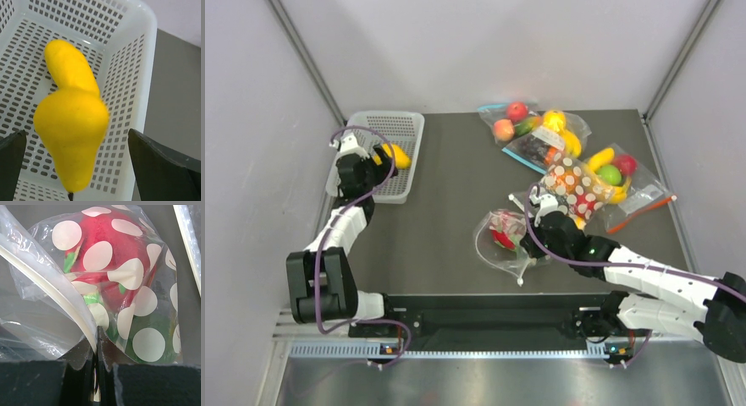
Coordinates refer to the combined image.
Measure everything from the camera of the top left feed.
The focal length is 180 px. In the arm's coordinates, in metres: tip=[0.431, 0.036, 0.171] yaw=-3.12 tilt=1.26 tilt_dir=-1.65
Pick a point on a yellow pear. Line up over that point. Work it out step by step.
Yellow pear: at (72, 133)
Spot straight below the gripper: (60, 147)
Error right in the image: about 0.011 m
Error up in the image: about 0.014 m
Image right, in the arm's axes = (cos(yaw), sin(yaw)) = (cos(-3.12), sin(-3.12)) = (-1.000, -0.022)
Image up, in the arm's axes = (-sin(yaw), cos(yaw)) = (0.022, -1.000)
Move = error right * image right + error up * image up = 0.011 * (-1.000, -0.022) + 0.014 * (0.022, -1.000) = (-0.011, -0.014) m
Target = tip + move = (0.431, 0.036) + (-0.011, -0.014) = (0.420, 0.022) m
Distance to move = sqrt((-0.011)^2 + (-0.014)^2) = 0.018 m
Lined up before moving (within 0.02 m)? 0.018 < 0.02, so yes
